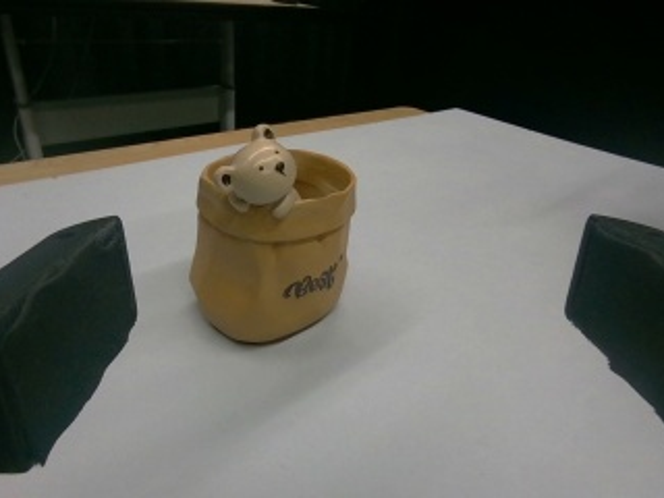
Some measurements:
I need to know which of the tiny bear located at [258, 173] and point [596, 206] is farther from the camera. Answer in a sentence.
Looking at the tiny bear located at [258, 173] and point [596, 206], the one further back is point [596, 206].
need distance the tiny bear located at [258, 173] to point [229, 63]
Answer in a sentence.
Measured in 3D, the distance from the tiny bear located at [258, 173] to point [229, 63] is 1.785 m.
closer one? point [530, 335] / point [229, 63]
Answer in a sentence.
In the depth comparison of point [530, 335] and point [229, 63], the closer one is point [530, 335].
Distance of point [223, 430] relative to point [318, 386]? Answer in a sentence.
The vector from point [318, 386] to point [223, 430] has a length of 0.048 m.
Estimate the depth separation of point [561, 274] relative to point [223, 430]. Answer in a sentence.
Point [561, 274] is farther from the camera than point [223, 430] by 0.141 m.
